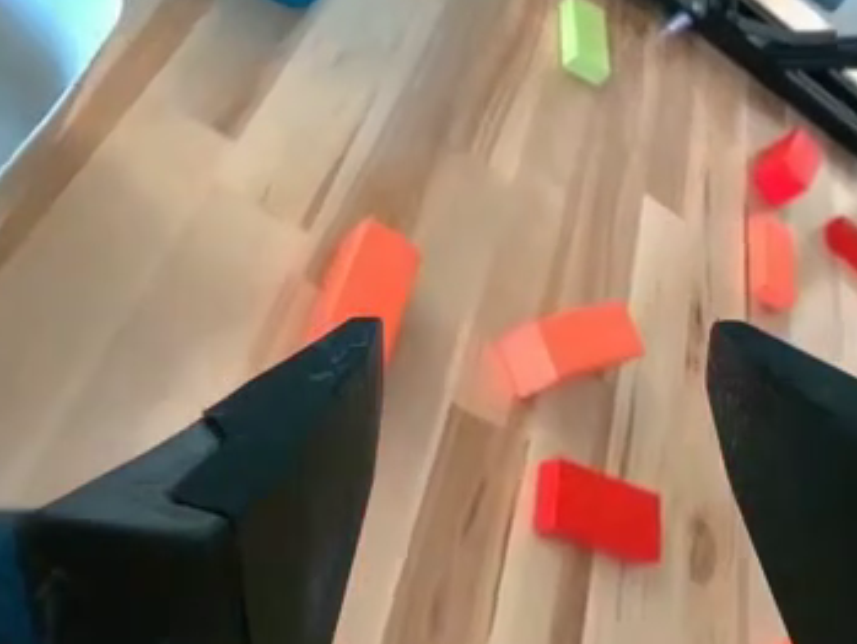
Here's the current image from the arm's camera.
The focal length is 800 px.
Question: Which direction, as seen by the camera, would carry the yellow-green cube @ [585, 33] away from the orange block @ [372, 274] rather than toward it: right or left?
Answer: Right.

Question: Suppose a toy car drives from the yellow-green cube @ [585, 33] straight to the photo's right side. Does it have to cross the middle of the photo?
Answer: No.

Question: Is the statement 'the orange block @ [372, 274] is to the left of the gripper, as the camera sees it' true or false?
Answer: True.

